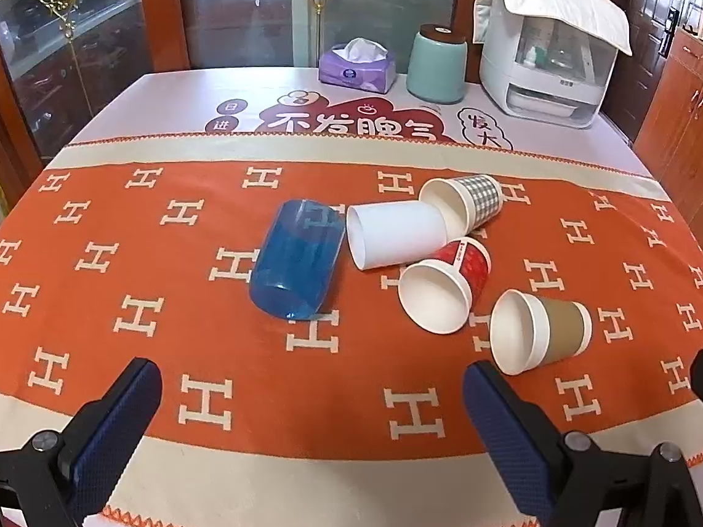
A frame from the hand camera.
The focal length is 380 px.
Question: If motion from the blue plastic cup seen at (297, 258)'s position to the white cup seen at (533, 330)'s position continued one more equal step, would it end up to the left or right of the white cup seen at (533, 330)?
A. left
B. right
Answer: B. right

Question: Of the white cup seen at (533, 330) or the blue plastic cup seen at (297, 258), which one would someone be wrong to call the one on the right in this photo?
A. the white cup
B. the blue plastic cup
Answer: B. the blue plastic cup

